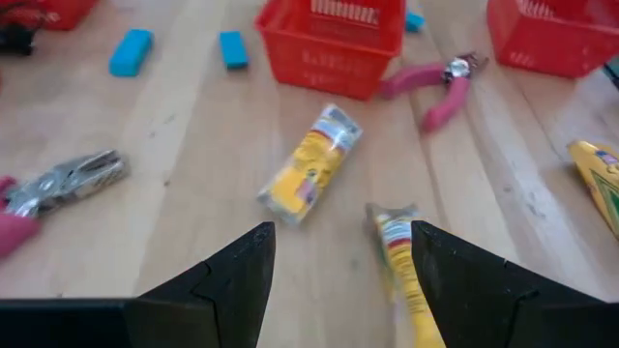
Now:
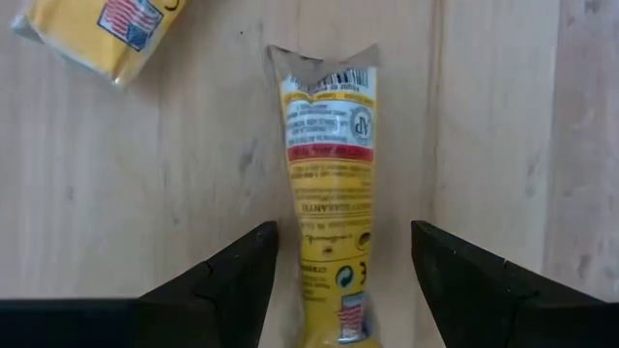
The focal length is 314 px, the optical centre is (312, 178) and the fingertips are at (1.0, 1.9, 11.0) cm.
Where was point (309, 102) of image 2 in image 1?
[395, 222]
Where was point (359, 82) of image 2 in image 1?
[412, 215]
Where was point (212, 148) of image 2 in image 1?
[334, 258]
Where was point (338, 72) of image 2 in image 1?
[403, 210]
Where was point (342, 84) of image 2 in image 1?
[406, 215]
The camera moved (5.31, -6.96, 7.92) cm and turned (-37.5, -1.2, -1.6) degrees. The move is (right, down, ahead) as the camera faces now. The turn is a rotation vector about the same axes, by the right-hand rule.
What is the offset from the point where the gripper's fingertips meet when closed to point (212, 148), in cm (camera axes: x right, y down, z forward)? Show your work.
In image 1: (334, 258)
Lens distortion: small
With the camera's turn undone = (334, 258) rotated by (37.5, 1.2, 1.6) degrees = (343, 44)
Shift in x = 343 - 212 = 131 px
Pixels from centre = 343 - 312 = 31 px
Depth = (focal length × move right - pixels from centre × move ahead) / shift = (314 × 5.31 - 31 × 7.92) / 131 = (1667.34 - 245.52) / 131 = 1421.82 / 131 = 10.9 cm
Right of the camera = (x - centre x) × depth / focal length = (212 - 312) × 10.9 / 314 = -3.5 cm
Down from the camera = (y - centre y) × depth / focal length = (148 - 178) × 10.9 / 314 = -1.0 cm
Offset = (right, down, depth) - fingertips = (-3.5, -1.0, 10.9) - (1.0, 1.9, 11.0) = (-4.5, -2.9, -0.1) cm
Would closing now pinch that exact spot? no
